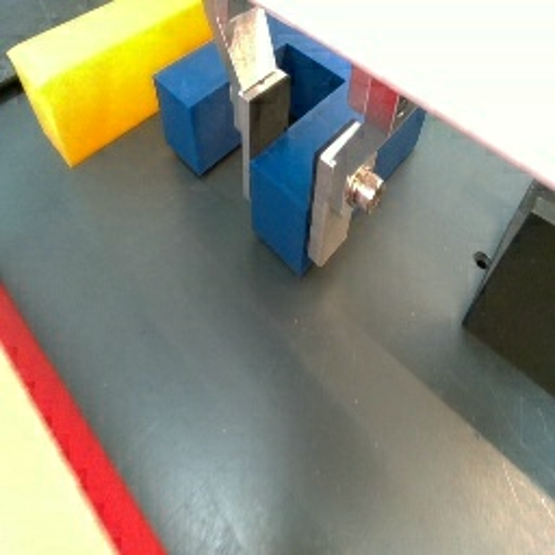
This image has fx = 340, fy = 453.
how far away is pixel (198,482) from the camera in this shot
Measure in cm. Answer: Looks like 11.2 cm.
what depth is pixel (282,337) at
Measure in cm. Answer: It's 13.7 cm away.
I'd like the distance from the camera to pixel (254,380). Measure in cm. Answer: Close to 12.9 cm.
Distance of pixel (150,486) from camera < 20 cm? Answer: yep
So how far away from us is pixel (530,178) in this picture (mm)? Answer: Looks like 180 mm.
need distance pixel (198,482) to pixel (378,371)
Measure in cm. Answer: They're about 7.2 cm apart.
